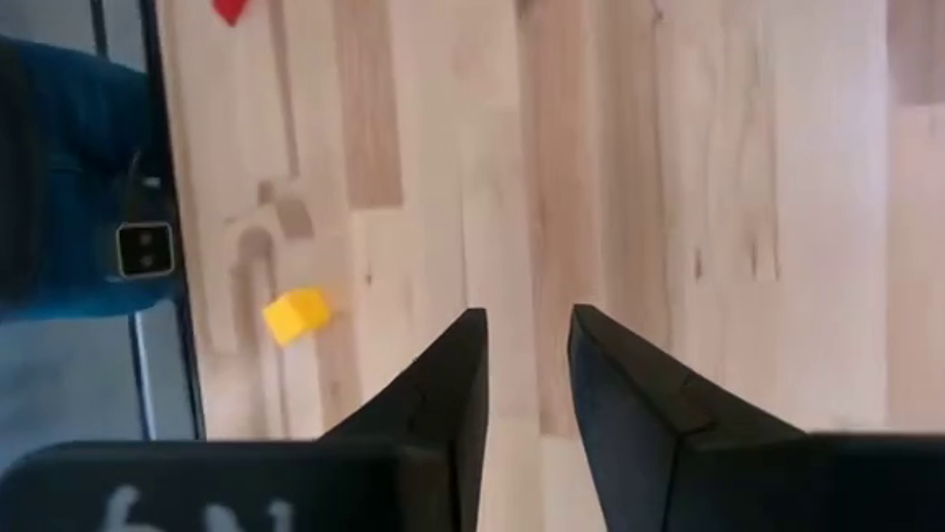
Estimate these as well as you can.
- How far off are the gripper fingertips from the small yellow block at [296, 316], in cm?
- 29.5 centimetres
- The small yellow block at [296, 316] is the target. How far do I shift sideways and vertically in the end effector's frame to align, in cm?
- 13.6 centimetres left, then 12.4 centimetres down
